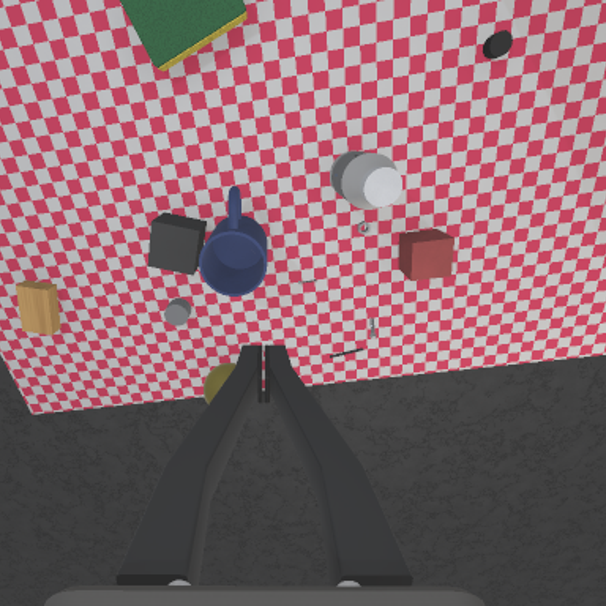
1. how far should the hand go to the side and up or down to be in front of the cap near x=497, y=44
Give it in inches. No need to be exact.
right 8 in / up 7 in
2. How far to the side of the end effector does the bottle lie, in inches? No need to be exact.
right 3 in
3. hand lined up w/ the mug to within 1 in?
no
4. What advance is still needed to bring the fingertips level with the block near x=175, y=243, in inches? No need to be exact.
around 9 in
5. Current distance from fingertips to the sponge near x=180, y=26, in inches? No need to be exact.
around 12 in
6. Is the TCP nearer the block near x=38, y=306 or the cap near x=177, y=311?
the cap
7. sideways + vertical offset from gripper axis to the surface at x=183, y=359
Give it in inches. No need to be exact.
left 4 in / down 7 in
